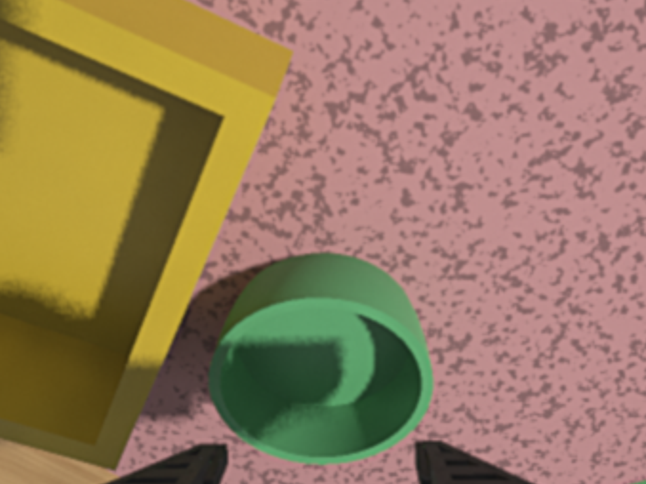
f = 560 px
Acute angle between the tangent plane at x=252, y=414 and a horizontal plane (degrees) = 88
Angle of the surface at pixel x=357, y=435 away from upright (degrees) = 2
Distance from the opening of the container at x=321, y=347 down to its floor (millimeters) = 21
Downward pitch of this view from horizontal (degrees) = 59
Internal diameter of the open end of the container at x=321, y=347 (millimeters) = 62
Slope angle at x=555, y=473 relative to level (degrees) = 0
